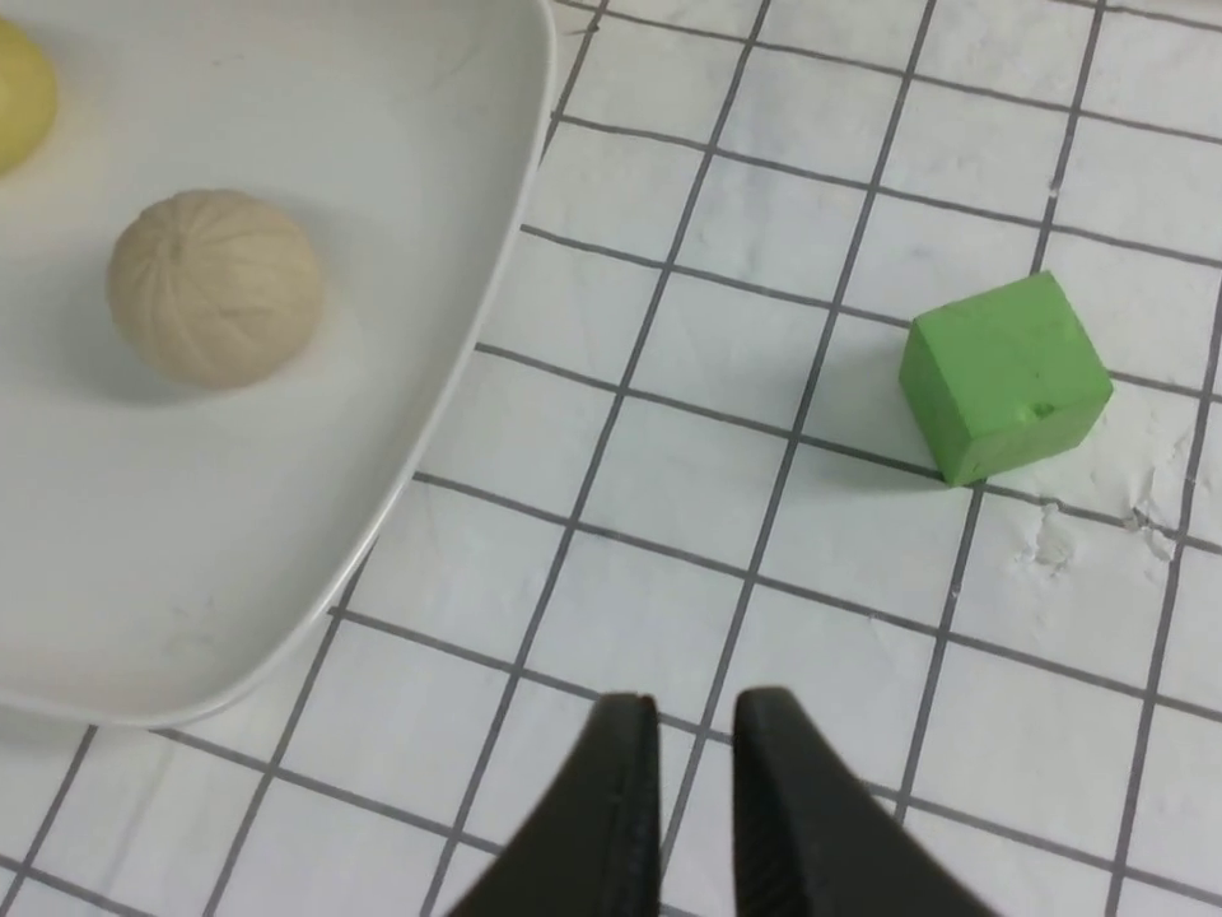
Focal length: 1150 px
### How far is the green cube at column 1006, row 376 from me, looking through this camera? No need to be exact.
Around 265 millimetres.

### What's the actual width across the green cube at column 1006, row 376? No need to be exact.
I'd put it at 47 millimetres.

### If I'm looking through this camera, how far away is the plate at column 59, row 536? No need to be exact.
It's roughly 295 millimetres from the lens.

